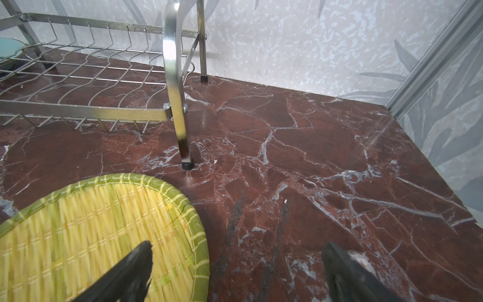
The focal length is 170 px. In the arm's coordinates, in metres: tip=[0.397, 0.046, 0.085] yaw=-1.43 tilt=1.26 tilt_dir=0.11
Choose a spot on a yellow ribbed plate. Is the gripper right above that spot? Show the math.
Yellow ribbed plate: pixel (91, 235)
Going straight down, the gripper lands at: (224, 281)
Gap right in the picture ≈ -0.124 m
Gap up in the picture ≈ 0.030 m
Picture right, in the arm's axes = (cos(yaw), sin(yaw)) = (cos(-1.43), sin(-1.43)) = (0.140, -0.990)
Picture up, in the arm's axes = (-sin(yaw), cos(yaw)) = (0.990, 0.140)
Move = gap right × picture right + gap up × picture up = -0.124 × (0.140, -0.990) + 0.030 × (0.990, 0.140) = (0.012, 0.127) m
Goal = tip + move = (0.397, 0.046) + (0.012, 0.127) = (0.409, 0.173) m
Distance to move = √(0.012² + 0.127²) = 0.128 m
Lined up (within 0.02 m)? 0.128 ≥ 0.02, so no
